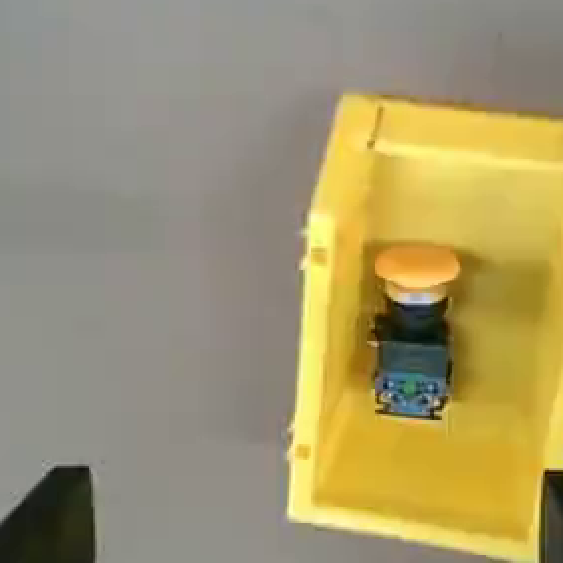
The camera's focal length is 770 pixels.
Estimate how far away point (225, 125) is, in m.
0.37
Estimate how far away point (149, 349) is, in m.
0.41
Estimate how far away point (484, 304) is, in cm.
37.7
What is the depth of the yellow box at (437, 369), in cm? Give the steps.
Physical size ≈ 19.1 cm
Endpoints: (409, 539), (481, 111)
Apparent size = √((481 − 409)² + (539 − 111)²) = 434 px
Distance from the camera = focal length × physical size / apparent size = 770 × 19.1 / 434 = 33.9 cm
